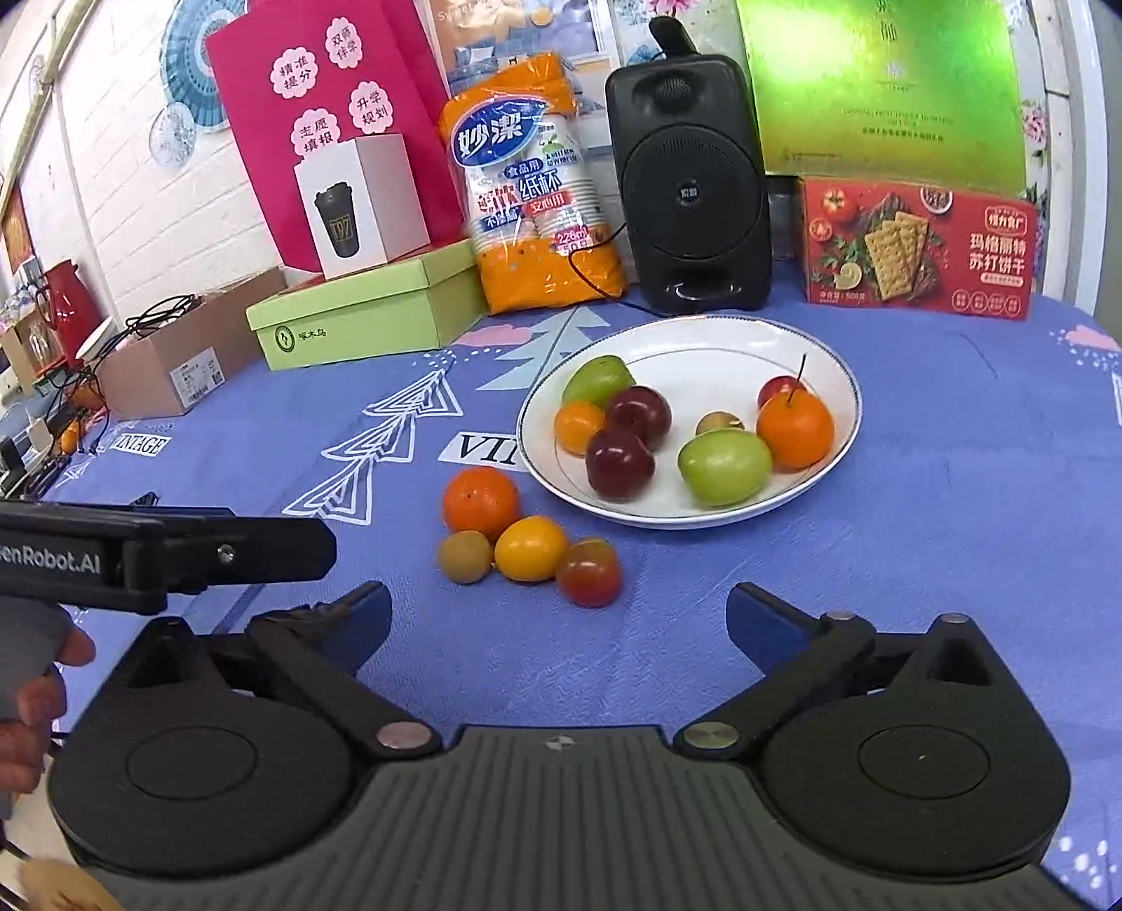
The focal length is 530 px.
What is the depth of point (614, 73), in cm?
34.7
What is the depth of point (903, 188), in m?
0.311
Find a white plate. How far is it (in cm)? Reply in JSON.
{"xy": [702, 337], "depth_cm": 36.0}
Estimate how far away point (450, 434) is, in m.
0.355
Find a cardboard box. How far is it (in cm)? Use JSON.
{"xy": [182, 350], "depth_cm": 53.8}
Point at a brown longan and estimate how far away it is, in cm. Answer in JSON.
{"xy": [463, 556], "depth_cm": 23.7}
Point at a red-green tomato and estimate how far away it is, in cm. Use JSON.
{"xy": [588, 572], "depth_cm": 21.1}
